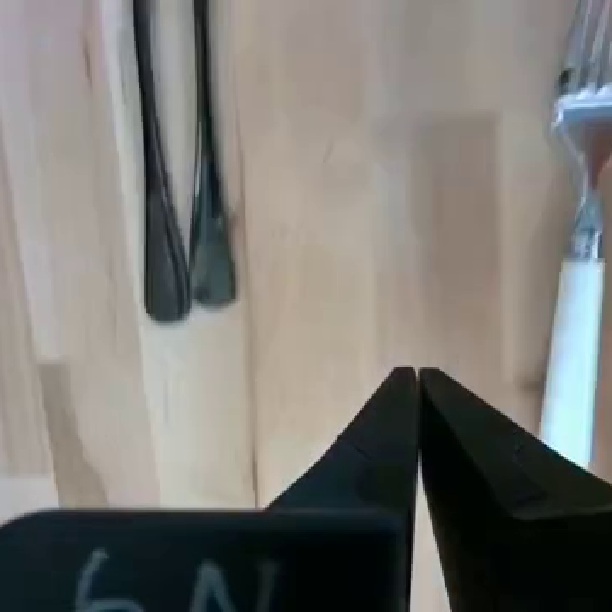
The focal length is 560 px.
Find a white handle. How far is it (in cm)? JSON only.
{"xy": [575, 332], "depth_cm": 18.5}
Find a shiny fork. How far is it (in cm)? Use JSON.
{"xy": [609, 31], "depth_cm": 17.1}
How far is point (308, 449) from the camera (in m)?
0.212
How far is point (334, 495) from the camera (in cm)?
6.1
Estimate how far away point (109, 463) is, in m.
0.223
